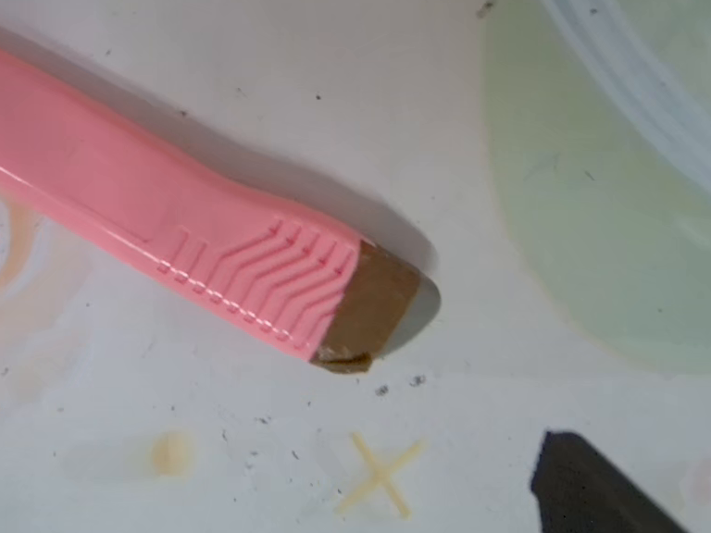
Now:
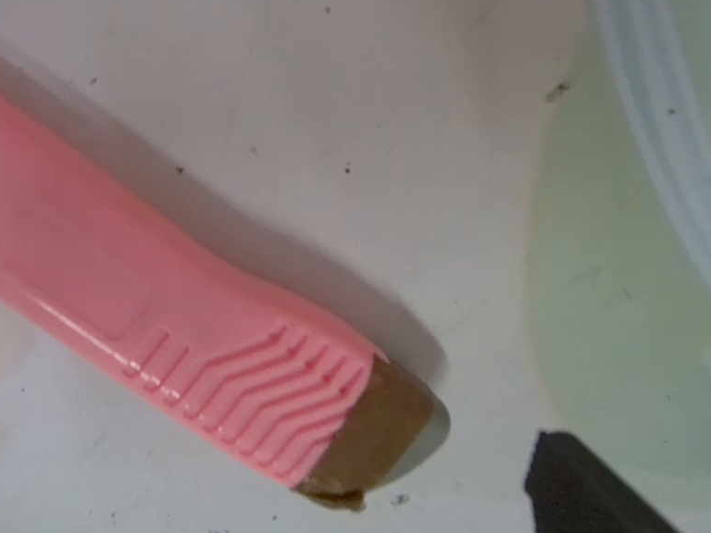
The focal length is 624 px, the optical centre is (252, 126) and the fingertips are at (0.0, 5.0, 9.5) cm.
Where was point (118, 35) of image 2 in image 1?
[121, 15]
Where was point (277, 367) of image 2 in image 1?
[279, 255]
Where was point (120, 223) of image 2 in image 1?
[140, 152]
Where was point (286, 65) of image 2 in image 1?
[254, 19]
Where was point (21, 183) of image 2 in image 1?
[63, 130]
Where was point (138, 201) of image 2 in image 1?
[152, 136]
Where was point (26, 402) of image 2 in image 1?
[92, 315]
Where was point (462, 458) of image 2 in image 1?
[463, 338]
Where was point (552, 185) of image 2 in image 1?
[497, 88]
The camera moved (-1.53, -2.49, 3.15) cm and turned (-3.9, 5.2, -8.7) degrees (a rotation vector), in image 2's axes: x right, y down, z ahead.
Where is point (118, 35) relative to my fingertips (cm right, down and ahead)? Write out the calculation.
Same point in image 1: (121, 15)
Lens distortion: small
Corrected for the turn = (121, 15) rotated by (3.9, -5.2, 8.7) degrees = (81, -56)
Disparity in y = -56 - 35 = -91 px
Pixels from centre = -56 - 126 = -182 px
Depth = (focal length * move down - pixels from centre * move ahead) / disparity = (624 * (-2.49) - (-182) * 3.15) / (-91) = (-1553.76 - (-573.3)) / (-91) = -980.46 / (-91) = 10.8 cm
Right of the camera = (x - centre x) * depth / focal length = (118 - 252) * 10.8 / 624 = -2.3 cm
Down from the camera = (y - centre y) * depth / focal length = (35 - 126) * 10.8 / 624 = -1.6 cm
From the fingertips = (right, down, depth) - fingertips = (-2.3, -1.6, 10.8) - (0.0, 5.0, 9.5) = (-2.3, -6.6, 1.3) cm
If I closed now, would that point be between the fingertips? no
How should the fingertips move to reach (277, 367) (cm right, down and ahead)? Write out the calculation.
Same point in image 1: (279, 255)
Lens distortion: small
Corrected for the turn = (279, 255) rotated by (3.9, -5.2, 8.7) degrees = (206, 210)
Disparity in y = 210 - 367 = -157 px
Pixels from centre = 210 - 126 = 84 px
Depth = (focal length * move down - pixels from centre * move ahead) / disparity = (624 * (-2.49) - 84 * 3.15) / (-157) = (-1553.76 - 264.6) / (-157) = -1818.36 / (-157) = 11.6 cm
Right of the camera ~ 0.5 cm
Down from the camera ~ 4.2 cm
From the fingertips = (right, down, depth) - fingertips = (0.5, 4.2, 11.6) - (0.0, 5.0, 9.5) = (0.5, -0.8, 2.1) cm
If I closed now, would that point be between the fingertips? no
